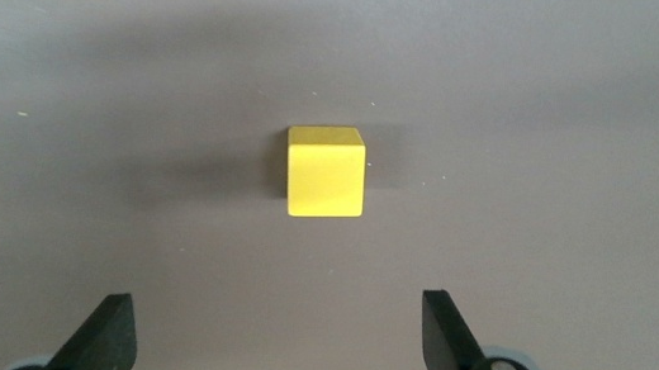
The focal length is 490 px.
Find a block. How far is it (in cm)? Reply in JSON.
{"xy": [326, 172], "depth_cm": 32.9}
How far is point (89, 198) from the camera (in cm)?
37.8
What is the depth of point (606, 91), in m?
0.37
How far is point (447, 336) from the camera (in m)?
0.12
